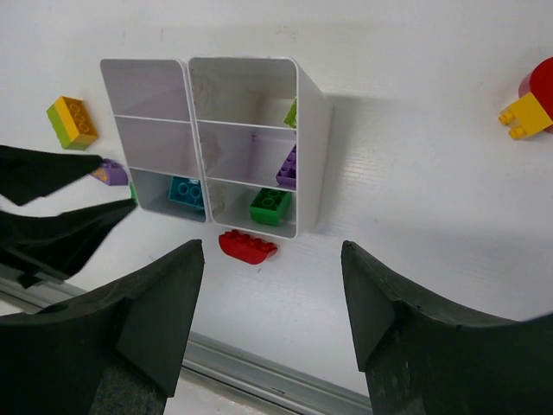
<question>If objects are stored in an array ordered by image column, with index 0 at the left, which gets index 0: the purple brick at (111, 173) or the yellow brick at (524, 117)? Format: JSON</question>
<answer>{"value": "the purple brick"}</answer>
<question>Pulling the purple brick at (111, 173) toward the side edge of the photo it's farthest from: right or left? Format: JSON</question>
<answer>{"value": "right"}</answer>
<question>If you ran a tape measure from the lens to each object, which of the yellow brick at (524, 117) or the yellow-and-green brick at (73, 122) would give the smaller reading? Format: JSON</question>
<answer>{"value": "the yellow brick"}</answer>
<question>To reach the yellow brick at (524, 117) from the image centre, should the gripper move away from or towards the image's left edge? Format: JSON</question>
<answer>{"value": "away from"}</answer>
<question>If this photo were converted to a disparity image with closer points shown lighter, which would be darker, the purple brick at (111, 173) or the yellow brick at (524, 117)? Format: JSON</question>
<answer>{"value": "the purple brick"}</answer>
